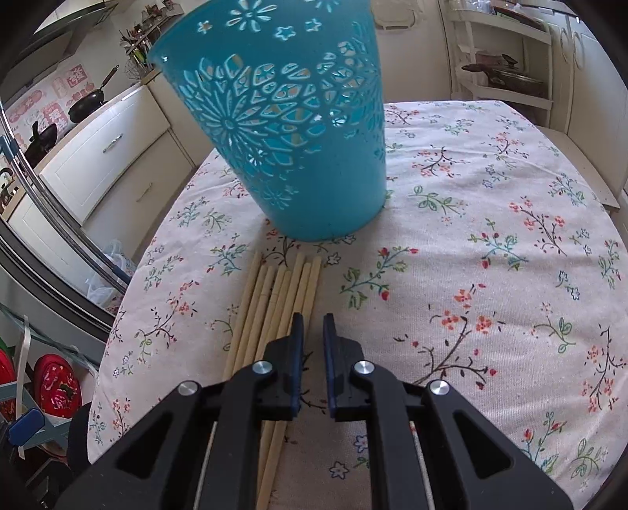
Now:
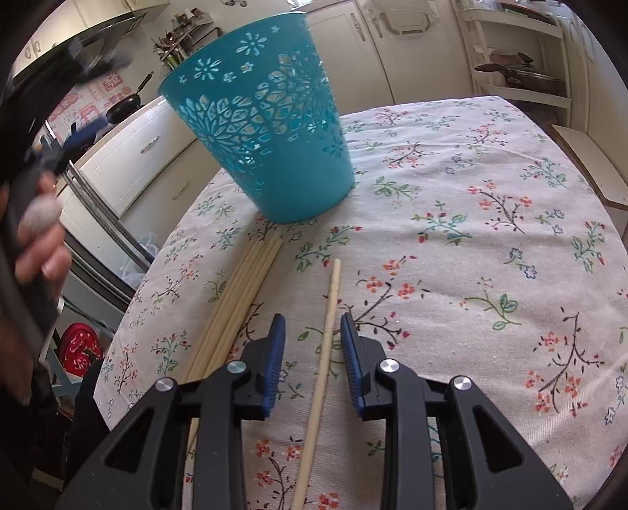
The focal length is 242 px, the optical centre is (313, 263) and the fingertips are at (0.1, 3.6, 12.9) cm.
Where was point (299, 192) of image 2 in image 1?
[341, 204]
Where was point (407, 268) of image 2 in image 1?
[479, 299]
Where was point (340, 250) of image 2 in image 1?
[399, 278]
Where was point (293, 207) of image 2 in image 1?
[329, 221]
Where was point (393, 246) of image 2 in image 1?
[459, 273]
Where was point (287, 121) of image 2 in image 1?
[348, 110]
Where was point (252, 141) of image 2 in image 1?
[296, 133]
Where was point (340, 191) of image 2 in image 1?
[379, 202]
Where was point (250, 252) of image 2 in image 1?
[268, 279]
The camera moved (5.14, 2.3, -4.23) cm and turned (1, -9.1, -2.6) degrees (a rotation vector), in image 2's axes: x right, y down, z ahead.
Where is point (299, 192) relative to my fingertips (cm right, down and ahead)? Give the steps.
In image 1: (341, 204)
Lens distortion: small
With the camera's turn undone = (341, 204) rotated by (-1, 9.1, 2.6) degrees = (383, 209)
Shift in x = 383 - 299 = 84 px
Pixels from centre = 383 - 313 = 70 px
Depth = (focal length · move right - pixels from centre · move ahead) / shift = (242 · 5.14 - 70 · (-4.23)) / 84 = (1243.88 - (-296.1)) / 84 = 1539.98 / 84 = 18.3 cm
Right of the camera ≈ -1.1 cm
Down from the camera ≈ -5.6 cm
From the fingertips = (right, down, depth) - fingertips = (-1.1, -5.6, 18.3) - (0.1, 3.6, 12.9) = (-1.2, -9.2, 5.4) cm
Is that point where the fingertips would close? no
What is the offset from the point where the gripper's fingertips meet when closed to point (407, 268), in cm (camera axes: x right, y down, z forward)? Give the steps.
In image 1: (479, 299)
Lens distortion: too large to triangulate
Depth ≈ 13.6 cm
Right of the camera ≈ 5.6 cm
Down from the camera ≈ 0.3 cm
From the fingertips = (right, down, depth) - fingertips = (5.6, 0.3, 13.6) - (0.1, 3.6, 12.9) = (5.5, -3.3, 0.7) cm
Is that point where the fingertips would close? no
